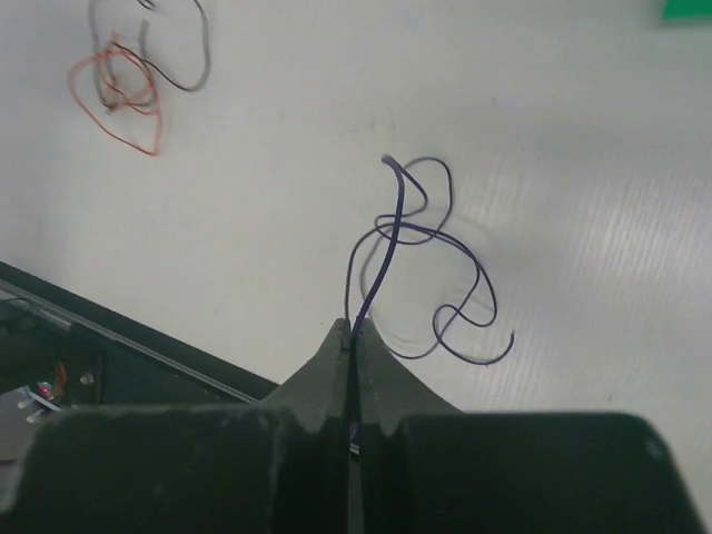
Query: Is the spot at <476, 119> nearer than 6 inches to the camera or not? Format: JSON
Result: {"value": false}
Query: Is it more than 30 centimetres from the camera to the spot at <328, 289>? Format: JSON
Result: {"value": true}
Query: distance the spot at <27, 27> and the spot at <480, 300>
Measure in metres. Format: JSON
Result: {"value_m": 0.547}
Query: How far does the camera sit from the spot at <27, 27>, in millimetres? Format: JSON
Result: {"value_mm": 463}
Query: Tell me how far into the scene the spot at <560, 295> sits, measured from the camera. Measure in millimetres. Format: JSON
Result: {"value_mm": 286}
